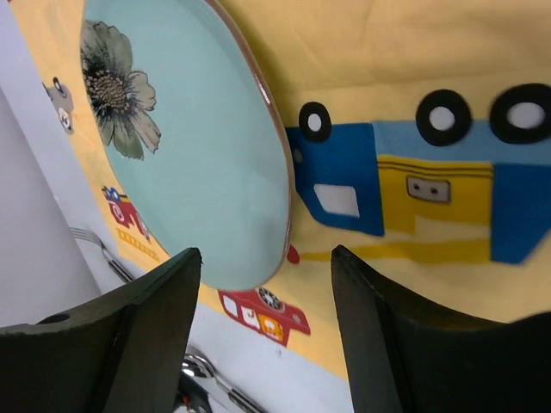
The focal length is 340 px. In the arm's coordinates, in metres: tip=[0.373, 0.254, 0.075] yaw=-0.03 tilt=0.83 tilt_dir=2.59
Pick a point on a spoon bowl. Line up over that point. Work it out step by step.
Spoon bowl: at (202, 370)
Spot straight below the gripper: (318, 220)
Offset right in the image ≈ -0.158 m
Offset up in the image ≈ -0.270 m
Image right, in the arm's axes = (cos(yaw), sin(yaw)) = (cos(-0.03), sin(-0.03)) = (1.000, -0.030)
Image up, in the arm's axes = (-sin(yaw), cos(yaw)) = (0.030, 1.000)
Move = offset right × image right + offset up × image up = -0.158 × (1.000, -0.030) + (-0.270) × (0.030, 1.000) = (-0.166, -0.265) m
Goal = tip + move = (0.373, 0.254) + (-0.166, -0.265) = (0.207, -0.011) m
Length of the move = √((-0.166)² + (-0.265)²) = 0.313 m
Lined up before moving (within 0.02 m)? 0.313 ≥ 0.02, so no
